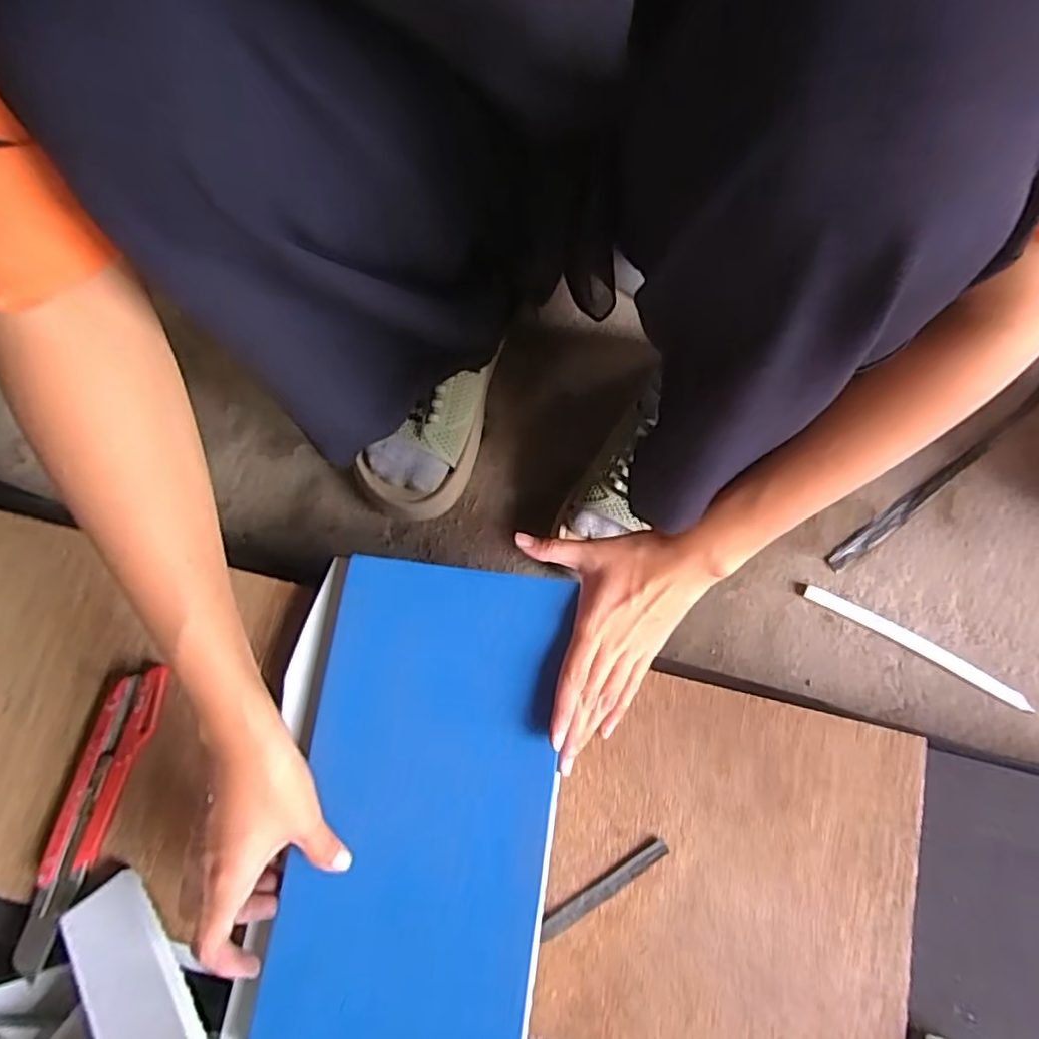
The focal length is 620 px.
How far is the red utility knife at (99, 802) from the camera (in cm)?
38.7
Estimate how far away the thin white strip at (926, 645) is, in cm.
51.2
